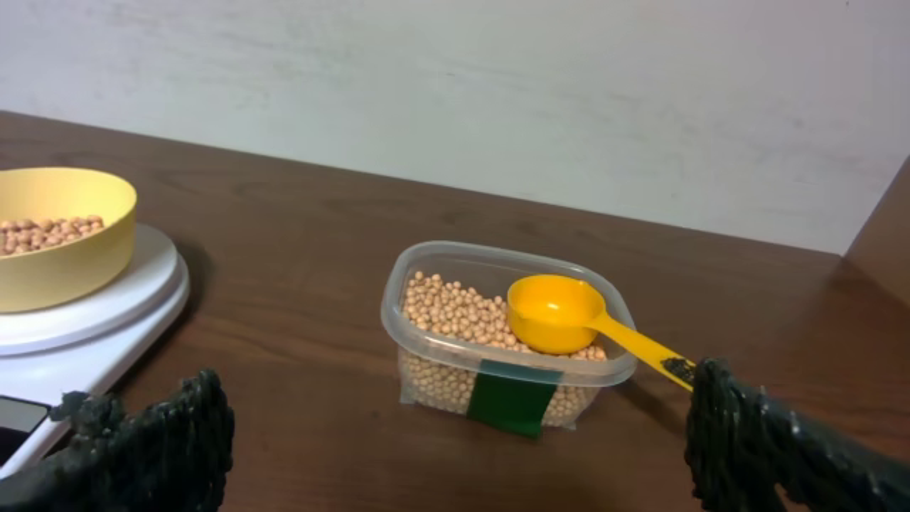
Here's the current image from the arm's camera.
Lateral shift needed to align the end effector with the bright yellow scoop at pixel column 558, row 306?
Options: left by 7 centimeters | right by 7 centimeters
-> right by 7 centimeters
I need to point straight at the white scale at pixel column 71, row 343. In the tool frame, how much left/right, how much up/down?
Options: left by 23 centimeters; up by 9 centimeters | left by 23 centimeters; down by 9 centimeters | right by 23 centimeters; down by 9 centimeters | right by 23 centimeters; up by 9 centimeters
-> left by 23 centimeters; down by 9 centimeters
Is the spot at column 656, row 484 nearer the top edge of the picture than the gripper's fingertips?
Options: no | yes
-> no
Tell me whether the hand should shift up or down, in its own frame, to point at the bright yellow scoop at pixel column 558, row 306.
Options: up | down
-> down
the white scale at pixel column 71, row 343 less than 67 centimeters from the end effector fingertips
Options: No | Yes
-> Yes
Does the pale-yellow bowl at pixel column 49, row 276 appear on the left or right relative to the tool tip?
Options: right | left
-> left
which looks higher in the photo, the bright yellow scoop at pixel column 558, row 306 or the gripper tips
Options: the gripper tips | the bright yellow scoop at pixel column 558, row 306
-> the bright yellow scoop at pixel column 558, row 306
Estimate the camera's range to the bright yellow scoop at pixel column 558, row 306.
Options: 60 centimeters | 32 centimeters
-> 32 centimeters
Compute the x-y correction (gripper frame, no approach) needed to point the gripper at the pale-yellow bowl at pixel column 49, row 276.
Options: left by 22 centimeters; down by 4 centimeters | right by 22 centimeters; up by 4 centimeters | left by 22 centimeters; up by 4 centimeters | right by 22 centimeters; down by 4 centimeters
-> left by 22 centimeters; down by 4 centimeters
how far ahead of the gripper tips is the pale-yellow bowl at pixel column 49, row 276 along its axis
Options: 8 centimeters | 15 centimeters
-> 15 centimeters
